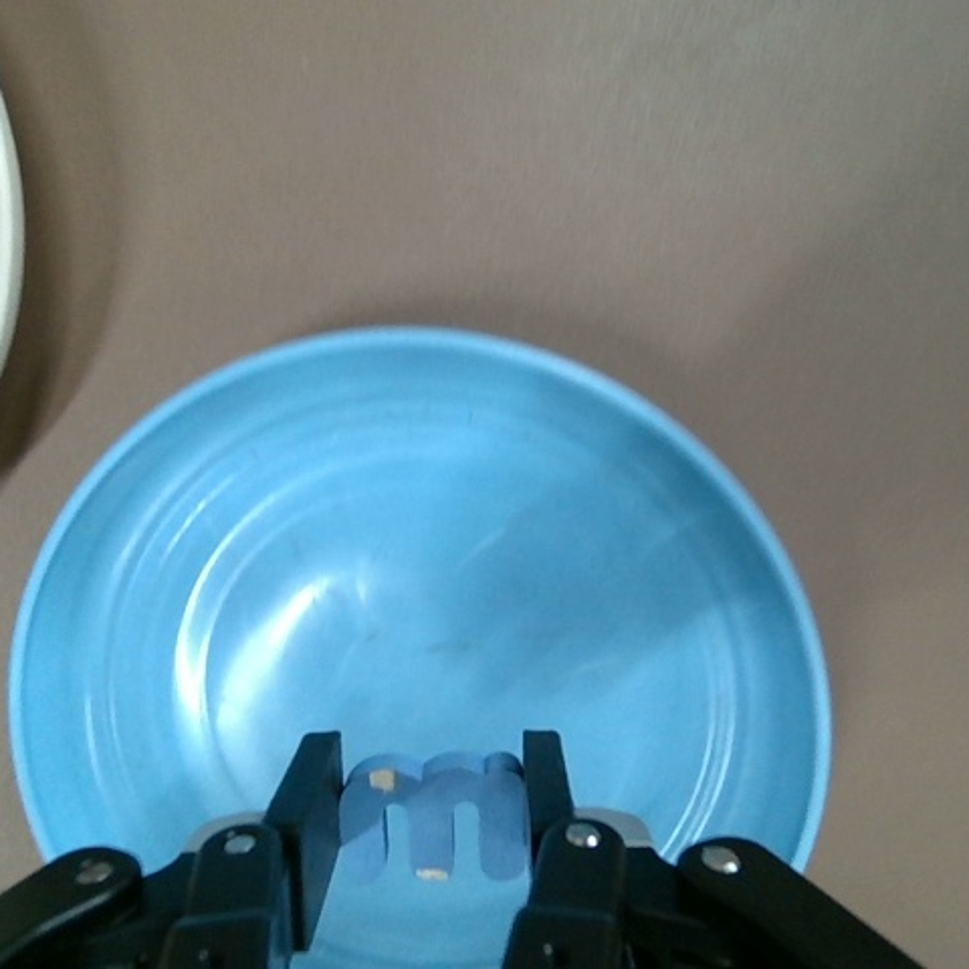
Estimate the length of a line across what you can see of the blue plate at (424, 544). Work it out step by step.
True size ≈ 18.1 cm
Opposite edges: (24, 601), (801, 596)
Size in pixels = sqrt((801 - 24)^2 + (601 - 596)^2) = 777 px
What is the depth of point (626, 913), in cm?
10.3
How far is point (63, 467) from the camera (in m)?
0.210
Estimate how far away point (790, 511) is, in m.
0.200
